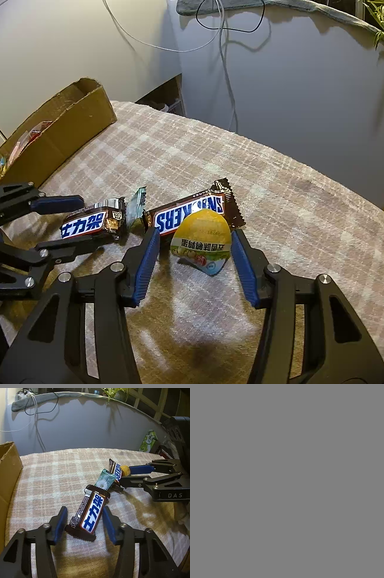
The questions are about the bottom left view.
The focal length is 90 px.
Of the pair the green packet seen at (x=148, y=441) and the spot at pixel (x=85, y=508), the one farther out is the green packet seen at (x=148, y=441).
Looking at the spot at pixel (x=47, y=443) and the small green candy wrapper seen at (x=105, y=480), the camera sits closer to the small green candy wrapper seen at (x=105, y=480).
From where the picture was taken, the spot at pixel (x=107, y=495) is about 13.8 cm away.
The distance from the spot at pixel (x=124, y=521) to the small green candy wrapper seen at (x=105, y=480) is 7.6 cm.
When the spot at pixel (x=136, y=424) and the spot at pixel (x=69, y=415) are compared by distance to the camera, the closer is the spot at pixel (x=69, y=415).
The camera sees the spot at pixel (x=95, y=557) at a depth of 8.9 cm.
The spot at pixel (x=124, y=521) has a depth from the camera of 13.1 cm.
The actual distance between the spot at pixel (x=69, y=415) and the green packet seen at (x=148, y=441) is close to 72.7 cm.
